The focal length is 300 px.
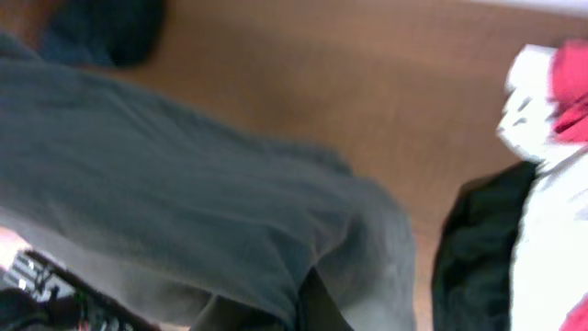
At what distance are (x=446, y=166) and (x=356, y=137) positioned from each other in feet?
0.46

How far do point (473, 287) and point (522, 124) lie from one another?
23.9cm

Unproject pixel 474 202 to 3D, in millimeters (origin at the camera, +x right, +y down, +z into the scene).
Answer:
(254, 53, 410)

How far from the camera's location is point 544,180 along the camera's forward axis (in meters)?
0.40

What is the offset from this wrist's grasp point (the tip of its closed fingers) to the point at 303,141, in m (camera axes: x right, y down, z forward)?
(0.021, -0.075, 0.417)

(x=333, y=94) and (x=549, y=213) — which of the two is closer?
(x=549, y=213)

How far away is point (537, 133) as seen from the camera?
16.34 inches

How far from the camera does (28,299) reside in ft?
1.48

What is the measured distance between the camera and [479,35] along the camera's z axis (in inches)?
18.65

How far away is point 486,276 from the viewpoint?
15.23 inches

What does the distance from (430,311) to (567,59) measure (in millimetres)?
407

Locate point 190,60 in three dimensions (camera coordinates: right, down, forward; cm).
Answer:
(-20.6, -21.3, 60.8)

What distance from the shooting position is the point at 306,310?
61mm

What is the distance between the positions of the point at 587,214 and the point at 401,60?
32.9 centimetres

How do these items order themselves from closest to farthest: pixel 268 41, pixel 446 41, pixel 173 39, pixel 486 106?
pixel 486 106 → pixel 446 41 → pixel 268 41 → pixel 173 39

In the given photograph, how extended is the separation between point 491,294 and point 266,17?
0.58 metres

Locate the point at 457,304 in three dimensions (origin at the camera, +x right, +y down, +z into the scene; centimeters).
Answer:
(22.2, 18.7, 39.5)

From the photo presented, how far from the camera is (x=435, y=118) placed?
465 mm

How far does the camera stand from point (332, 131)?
503mm

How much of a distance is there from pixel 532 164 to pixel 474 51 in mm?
194

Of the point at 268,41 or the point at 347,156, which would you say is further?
the point at 268,41

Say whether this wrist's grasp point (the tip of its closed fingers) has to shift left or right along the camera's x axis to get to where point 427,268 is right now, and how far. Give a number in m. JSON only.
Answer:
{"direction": "right", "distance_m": 0.196}

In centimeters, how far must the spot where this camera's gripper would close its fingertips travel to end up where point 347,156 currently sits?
40.6

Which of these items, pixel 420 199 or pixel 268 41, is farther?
pixel 268 41

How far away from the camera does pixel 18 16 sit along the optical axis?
2.482ft

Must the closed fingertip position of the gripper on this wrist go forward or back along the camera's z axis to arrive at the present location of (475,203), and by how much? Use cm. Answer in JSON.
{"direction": "forward", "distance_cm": 31.5}

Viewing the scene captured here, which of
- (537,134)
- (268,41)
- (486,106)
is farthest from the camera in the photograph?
(268,41)
